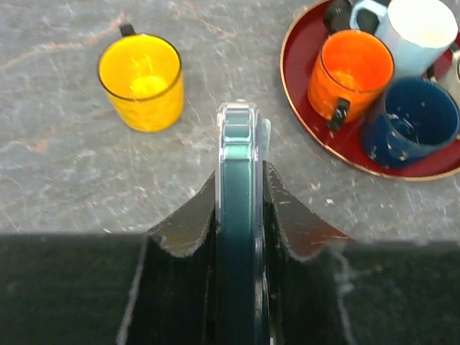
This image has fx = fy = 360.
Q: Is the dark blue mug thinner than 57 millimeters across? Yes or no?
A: No.
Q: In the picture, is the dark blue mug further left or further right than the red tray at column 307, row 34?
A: Right.
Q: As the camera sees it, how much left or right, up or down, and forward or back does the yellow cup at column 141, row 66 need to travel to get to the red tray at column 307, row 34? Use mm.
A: Right 215 millimeters, up 63 millimeters and forward 97 millimeters.
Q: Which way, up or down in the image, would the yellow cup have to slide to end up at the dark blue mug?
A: Down.
